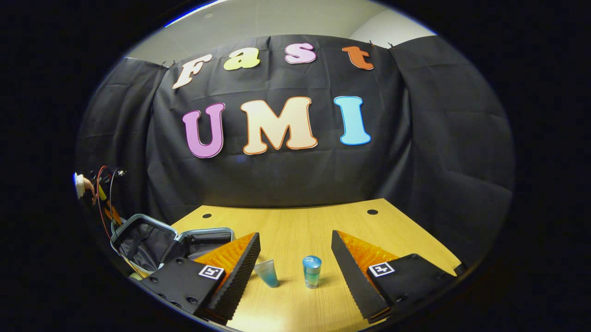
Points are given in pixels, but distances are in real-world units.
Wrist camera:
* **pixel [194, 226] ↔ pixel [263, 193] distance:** 0.432 meters
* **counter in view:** yes
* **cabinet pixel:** not found
